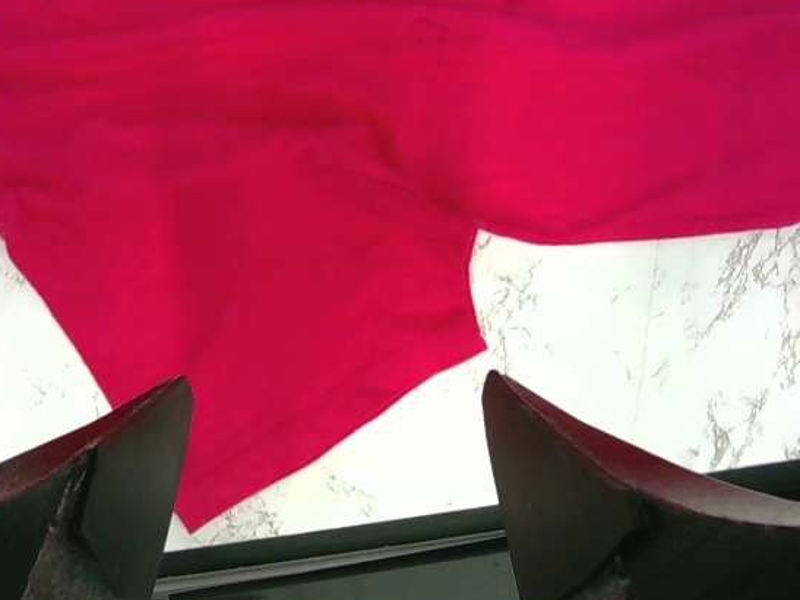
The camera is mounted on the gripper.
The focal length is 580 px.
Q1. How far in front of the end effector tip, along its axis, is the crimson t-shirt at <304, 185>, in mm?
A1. 145

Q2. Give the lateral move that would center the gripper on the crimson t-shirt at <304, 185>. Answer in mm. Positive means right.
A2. -15

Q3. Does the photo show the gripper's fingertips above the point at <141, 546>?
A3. yes

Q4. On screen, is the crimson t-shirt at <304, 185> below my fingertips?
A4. no

